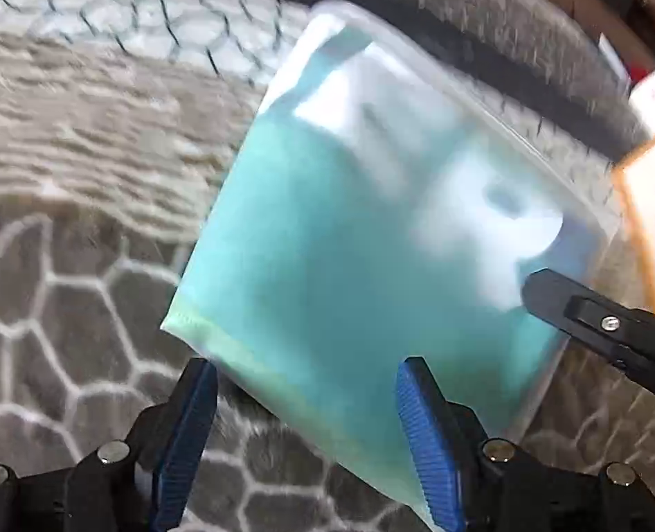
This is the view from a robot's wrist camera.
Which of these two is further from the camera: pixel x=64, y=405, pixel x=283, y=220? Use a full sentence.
Comparing pixel x=283, y=220 and pixel x=64, y=405, the more distant object is pixel x=283, y=220.
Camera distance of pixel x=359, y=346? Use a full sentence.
The distance from the camera to pixel x=359, y=346 comes out to 14.2cm.
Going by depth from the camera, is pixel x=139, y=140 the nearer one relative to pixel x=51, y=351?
No.
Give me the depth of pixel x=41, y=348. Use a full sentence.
Along the camera's viewing axis, pixel x=41, y=348 is 11.0cm out.
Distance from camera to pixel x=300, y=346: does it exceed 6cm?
Yes.
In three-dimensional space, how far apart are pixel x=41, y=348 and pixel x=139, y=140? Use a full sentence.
The Euclidean distance from pixel x=41, y=348 to pixel x=139, y=140 measures 8.9cm.
